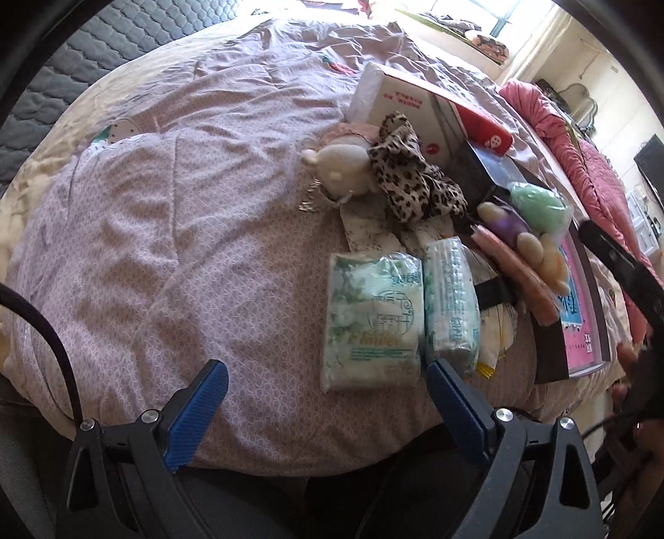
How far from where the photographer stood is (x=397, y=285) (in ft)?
0.424

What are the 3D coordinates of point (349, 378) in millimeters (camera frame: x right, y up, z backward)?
(10, -44, -121)

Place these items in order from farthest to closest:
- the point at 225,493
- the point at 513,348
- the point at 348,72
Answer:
the point at 348,72
the point at 513,348
the point at 225,493

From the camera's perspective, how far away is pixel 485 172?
0.571 ft

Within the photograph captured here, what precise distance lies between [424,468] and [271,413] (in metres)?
0.110

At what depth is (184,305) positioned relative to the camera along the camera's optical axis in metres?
0.123

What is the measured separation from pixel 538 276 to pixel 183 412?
8.58 inches

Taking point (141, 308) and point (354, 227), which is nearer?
point (141, 308)

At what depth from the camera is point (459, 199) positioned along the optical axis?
0.531 ft

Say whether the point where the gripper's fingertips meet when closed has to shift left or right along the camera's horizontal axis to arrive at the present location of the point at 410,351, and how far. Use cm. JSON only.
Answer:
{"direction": "right", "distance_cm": 4.1}

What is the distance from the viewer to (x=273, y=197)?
16.0 centimetres

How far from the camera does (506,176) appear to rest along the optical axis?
0.178m

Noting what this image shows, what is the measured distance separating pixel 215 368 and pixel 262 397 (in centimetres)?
3.7

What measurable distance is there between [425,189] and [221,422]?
18.3 centimetres

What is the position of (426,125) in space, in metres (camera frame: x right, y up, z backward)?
(0.096, 0.162, -0.199)

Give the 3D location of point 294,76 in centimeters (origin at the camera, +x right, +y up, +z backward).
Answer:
(-4.8, 29.8, -25.9)

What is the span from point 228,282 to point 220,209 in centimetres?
5.0

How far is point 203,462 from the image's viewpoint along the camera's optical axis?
0.109 metres

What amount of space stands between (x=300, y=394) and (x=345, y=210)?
0.118 metres

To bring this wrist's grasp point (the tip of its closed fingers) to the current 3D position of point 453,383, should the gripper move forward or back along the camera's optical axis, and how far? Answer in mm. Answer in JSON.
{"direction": "back", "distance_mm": 43}

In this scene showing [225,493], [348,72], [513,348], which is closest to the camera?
[225,493]

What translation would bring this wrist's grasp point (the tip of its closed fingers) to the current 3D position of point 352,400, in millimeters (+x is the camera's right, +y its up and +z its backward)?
(13, -28, -6)

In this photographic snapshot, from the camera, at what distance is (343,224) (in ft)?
0.530

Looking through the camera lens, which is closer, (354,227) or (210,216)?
(210,216)

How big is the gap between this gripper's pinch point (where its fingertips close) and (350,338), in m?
0.017

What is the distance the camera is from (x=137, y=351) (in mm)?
107

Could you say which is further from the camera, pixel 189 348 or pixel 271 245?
pixel 271 245
